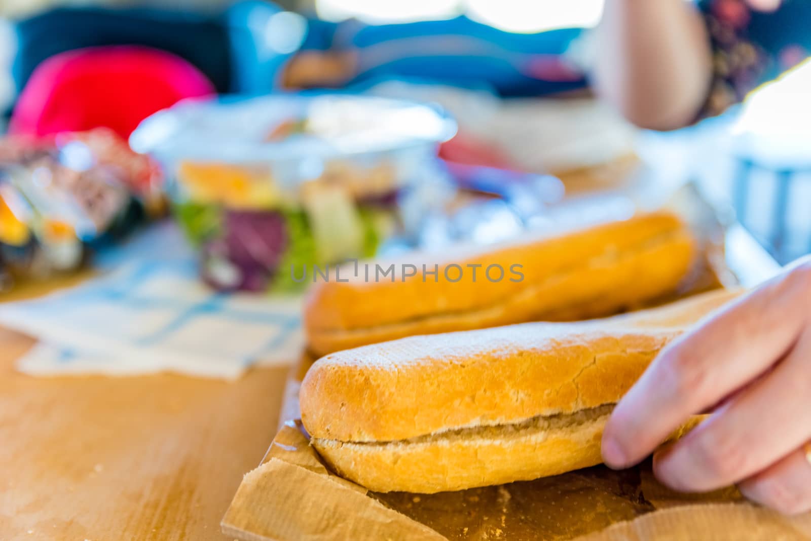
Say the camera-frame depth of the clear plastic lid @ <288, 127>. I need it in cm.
Roughly 46.8 centimeters from the viewpoint.
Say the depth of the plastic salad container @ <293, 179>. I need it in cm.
Roughly 43.5 centimeters from the viewpoint.
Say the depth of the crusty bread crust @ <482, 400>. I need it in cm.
Roughly 30.3 centimeters from the viewpoint.
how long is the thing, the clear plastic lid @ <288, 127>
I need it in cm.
It measures roughly 19.4 centimeters.
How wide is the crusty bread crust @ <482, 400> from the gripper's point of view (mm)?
59 millimeters
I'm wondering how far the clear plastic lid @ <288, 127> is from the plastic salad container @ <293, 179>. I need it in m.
I get 0.048 meters.
